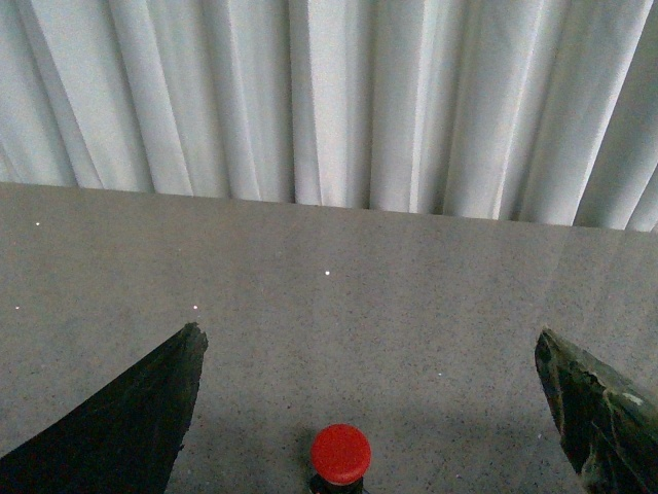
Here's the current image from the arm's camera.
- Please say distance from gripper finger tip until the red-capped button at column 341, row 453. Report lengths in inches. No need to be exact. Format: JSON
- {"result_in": 7}
